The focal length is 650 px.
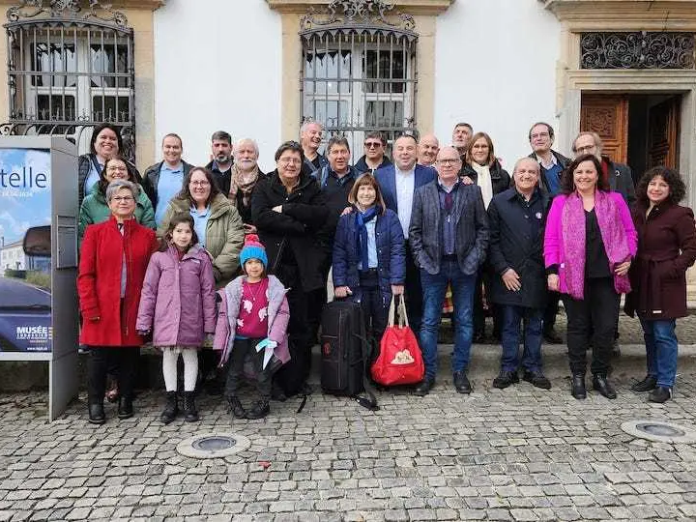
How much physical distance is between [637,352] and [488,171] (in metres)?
2.07

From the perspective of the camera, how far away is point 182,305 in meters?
4.41

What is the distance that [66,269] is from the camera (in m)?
4.73

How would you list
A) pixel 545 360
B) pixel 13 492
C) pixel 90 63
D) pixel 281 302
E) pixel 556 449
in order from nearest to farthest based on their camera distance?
1. pixel 13 492
2. pixel 556 449
3. pixel 281 302
4. pixel 545 360
5. pixel 90 63

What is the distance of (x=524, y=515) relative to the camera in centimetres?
310

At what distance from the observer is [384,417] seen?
452cm

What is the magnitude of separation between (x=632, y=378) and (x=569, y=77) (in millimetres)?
4033

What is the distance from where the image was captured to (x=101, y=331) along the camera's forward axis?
4361 millimetres

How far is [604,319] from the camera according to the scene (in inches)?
196

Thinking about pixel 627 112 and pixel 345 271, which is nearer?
pixel 345 271

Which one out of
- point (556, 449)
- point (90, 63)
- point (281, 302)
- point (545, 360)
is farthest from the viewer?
point (90, 63)

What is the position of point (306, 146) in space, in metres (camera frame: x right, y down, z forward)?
(-0.36, -1.00, 5.67)

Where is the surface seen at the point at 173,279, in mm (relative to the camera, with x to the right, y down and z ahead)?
(-1190, 128, 4397)

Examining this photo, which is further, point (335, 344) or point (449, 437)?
point (335, 344)

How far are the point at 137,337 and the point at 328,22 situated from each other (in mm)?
4963

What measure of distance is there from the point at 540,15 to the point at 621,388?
4841mm

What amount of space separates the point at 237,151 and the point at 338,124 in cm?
316

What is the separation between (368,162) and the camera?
18.0 feet

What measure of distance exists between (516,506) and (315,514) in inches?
38.8

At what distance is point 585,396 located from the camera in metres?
4.97

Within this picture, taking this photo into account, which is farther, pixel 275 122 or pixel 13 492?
pixel 275 122

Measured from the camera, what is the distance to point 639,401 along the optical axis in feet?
16.2

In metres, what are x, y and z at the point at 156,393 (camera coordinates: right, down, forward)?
(-1.53, 1.06, 5.13)
